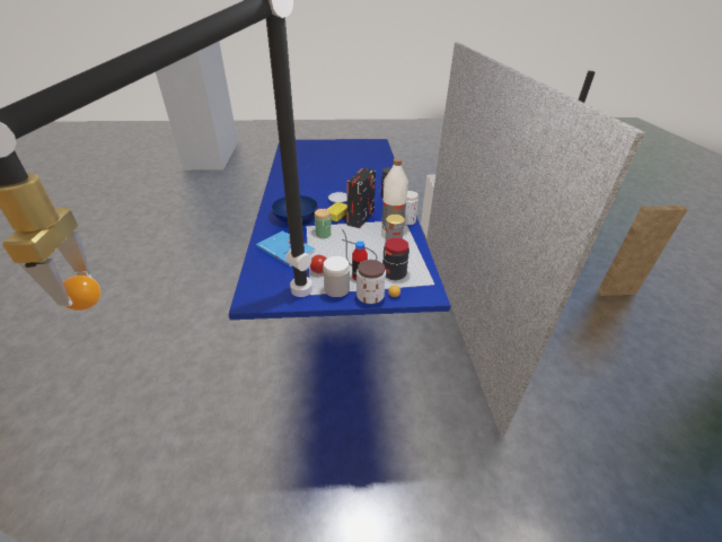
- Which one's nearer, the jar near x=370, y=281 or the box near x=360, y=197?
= jar
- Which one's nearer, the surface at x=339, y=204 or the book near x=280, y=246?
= book near x=280, y=246
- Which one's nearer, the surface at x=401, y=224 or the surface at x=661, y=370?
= surface at x=401, y=224
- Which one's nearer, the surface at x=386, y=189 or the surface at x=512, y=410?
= surface at x=386, y=189
